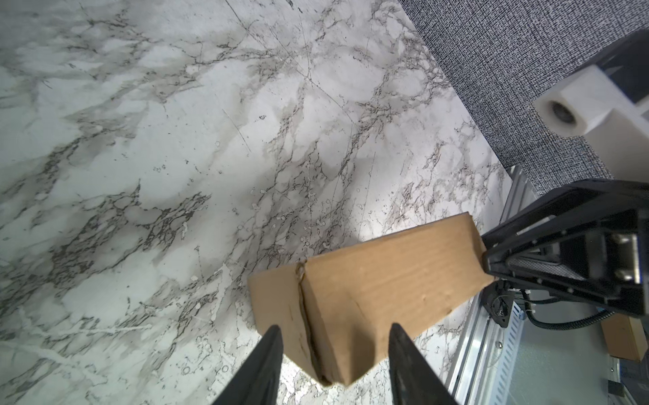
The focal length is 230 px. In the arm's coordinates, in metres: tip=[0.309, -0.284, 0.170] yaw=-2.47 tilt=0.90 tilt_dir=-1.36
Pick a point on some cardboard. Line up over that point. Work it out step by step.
Cardboard: pixel (334, 300)
Going straight down, the gripper lands at: (332, 334)
Offset right in the picture ≈ -0.005 m
Offset up in the picture ≈ 0.013 m
Picture right, in the arm's axes = (cos(yaw), sin(yaw)) = (cos(-2.47), sin(-2.47)) = (-0.783, -0.622)
Picture up, in the arm's axes = (-sin(yaw), cos(yaw)) = (0.622, -0.783)
Move = offset right × picture right + offset up × picture up = -0.005 × (-0.783, -0.622) + 0.013 × (0.622, -0.783) = (0.012, -0.007) m
Goal = tip + move = (0.309, -0.284) + (0.012, -0.007) = (0.321, -0.291) m
Distance to move = √(0.012² + (-0.007)²) = 0.014 m
Lined up to begin with (within 0.02 m)? 0.014 < 0.02, so yes
